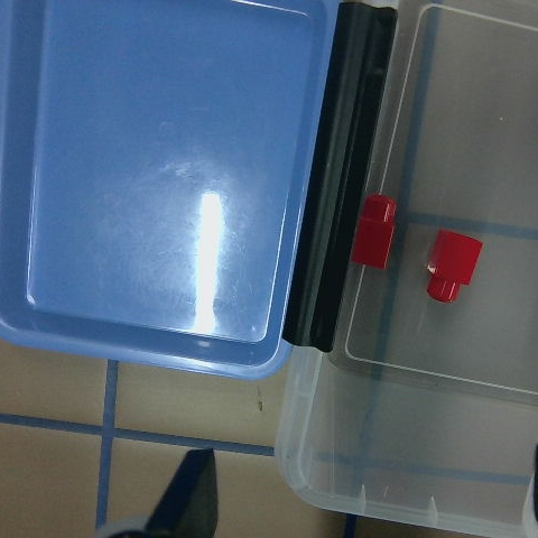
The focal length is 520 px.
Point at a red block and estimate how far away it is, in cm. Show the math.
Position in the image: (454, 258)
Endpoints: (439, 301), (461, 235)
Apparent size = √((461 - 439)² + (301 - 235)²) = 70 px
True size ≈ 5.8 cm
Distance from the camera = focal length · true size / apparent size = 520 · 5.8 / 70 = 43.1 cm
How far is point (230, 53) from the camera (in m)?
0.427
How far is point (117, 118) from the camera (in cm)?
43.4
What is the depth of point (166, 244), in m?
0.455
